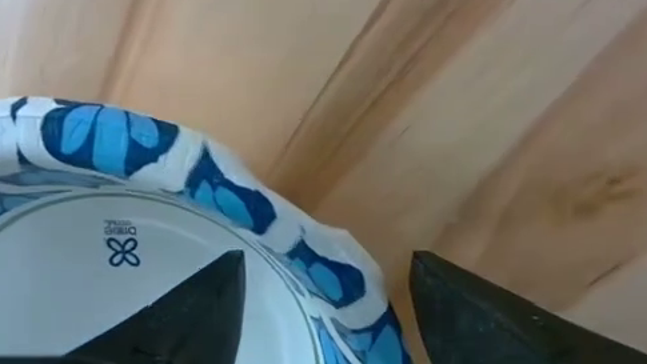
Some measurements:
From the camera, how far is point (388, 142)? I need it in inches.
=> 4.3
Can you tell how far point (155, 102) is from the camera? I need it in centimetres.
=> 12.0
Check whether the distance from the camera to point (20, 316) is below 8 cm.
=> No.
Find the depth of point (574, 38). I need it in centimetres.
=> 9.2
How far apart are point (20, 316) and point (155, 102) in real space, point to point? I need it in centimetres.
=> 8.6
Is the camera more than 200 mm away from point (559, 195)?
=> No.
